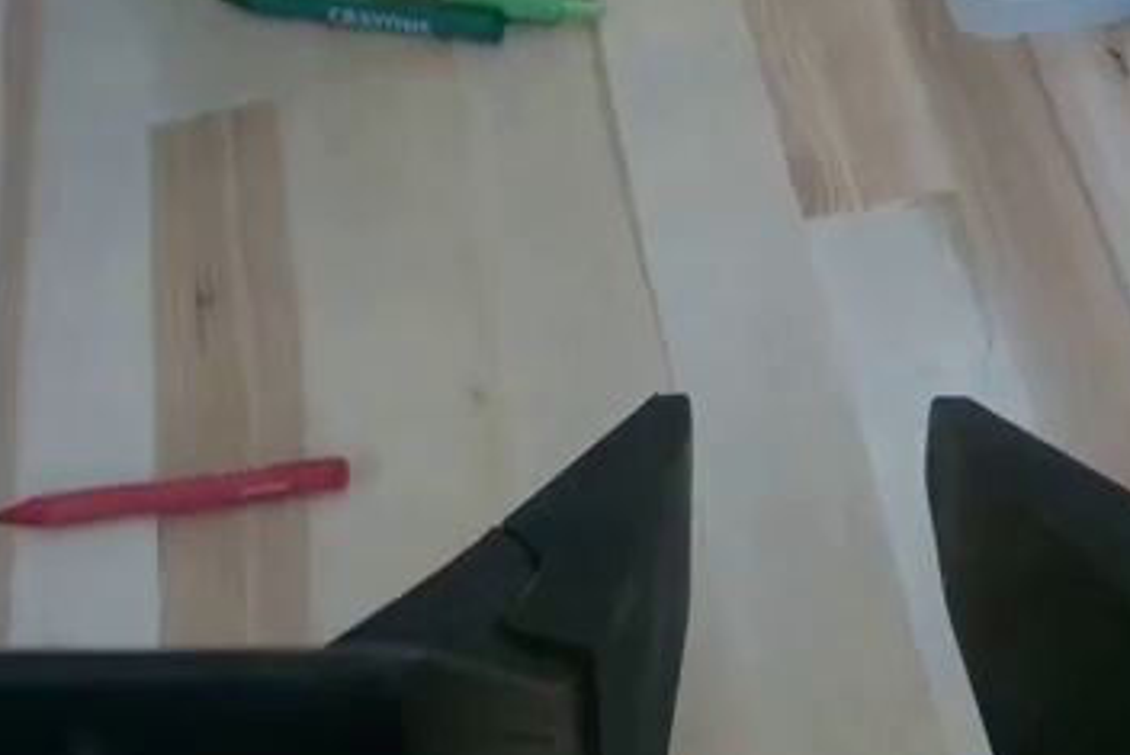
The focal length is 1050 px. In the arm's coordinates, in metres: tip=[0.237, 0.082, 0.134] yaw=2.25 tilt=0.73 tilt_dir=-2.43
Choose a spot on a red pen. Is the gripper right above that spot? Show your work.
Red pen: at (306, 477)
Spot straight below the gripper: (772, 567)
Offset right in the picture ≈ -0.116 m
Offset up in the picture ≈ 0.020 m
Picture right, in the arm's axes = (cos(yaw), sin(yaw)) = (cos(2.25), sin(2.25)) = (-0.628, 0.778)
Picture up, in the arm's axes = (-sin(yaw), cos(yaw)) = (-0.778, -0.628)
Move = offset right × picture right + offset up × picture up = -0.116 × (-0.628, 0.778) + 0.020 × (-0.778, -0.628) = (0.057, -0.103) m
Target = tip + move = (0.237, 0.082) + (0.057, -0.103) = (0.294, -0.021) m
Length of the move = √(0.057² + (-0.103)²) = 0.118 m
Lined up (within 0.02 m)? 0.118 ≥ 0.02, so no
